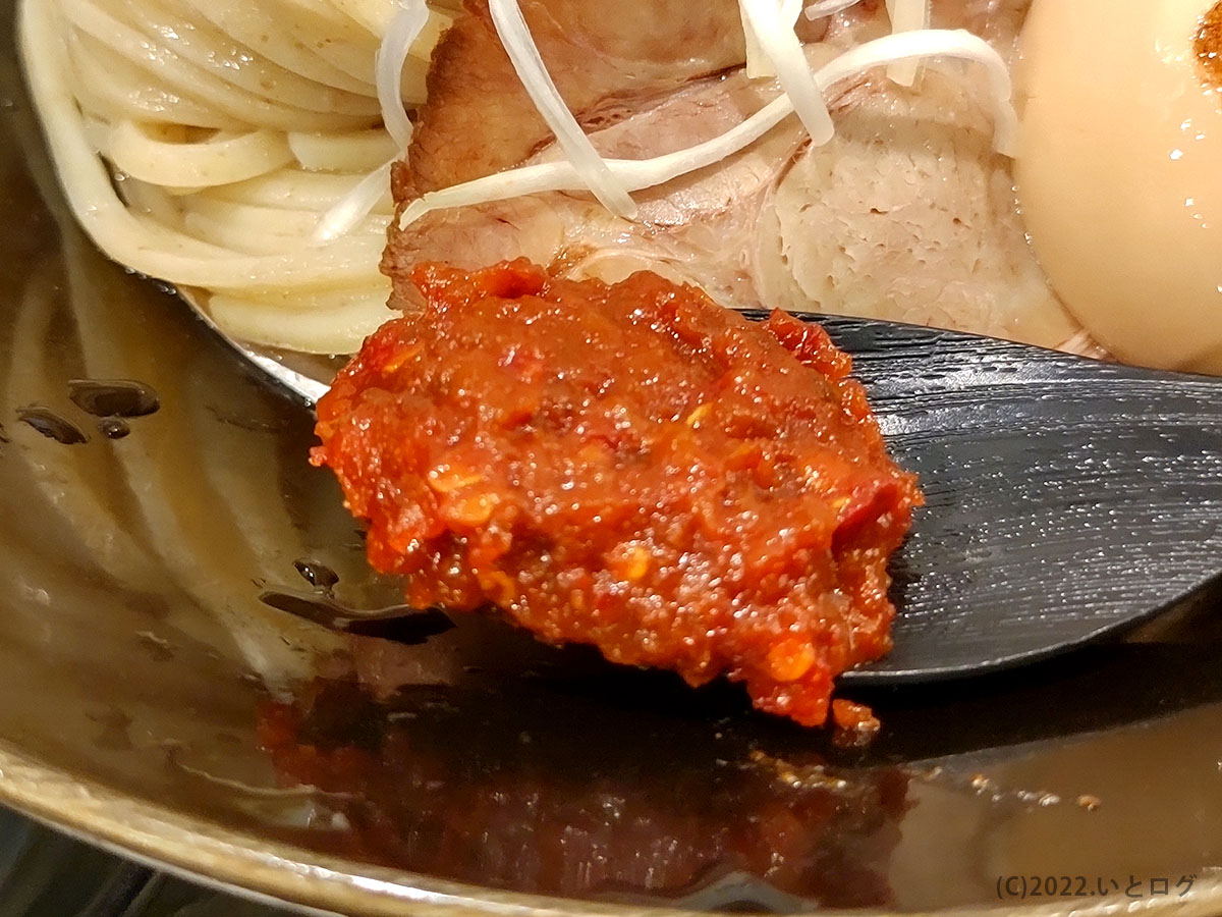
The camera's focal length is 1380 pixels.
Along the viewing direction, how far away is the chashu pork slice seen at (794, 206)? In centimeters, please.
11.2 centimeters.

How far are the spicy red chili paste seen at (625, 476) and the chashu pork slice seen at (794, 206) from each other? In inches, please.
1.3 inches.

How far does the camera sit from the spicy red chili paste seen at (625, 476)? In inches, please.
3.5 inches.

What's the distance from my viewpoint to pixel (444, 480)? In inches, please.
3.5 inches.

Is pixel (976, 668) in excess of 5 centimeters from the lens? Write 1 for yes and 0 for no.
1

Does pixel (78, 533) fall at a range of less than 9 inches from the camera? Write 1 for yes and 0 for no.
1

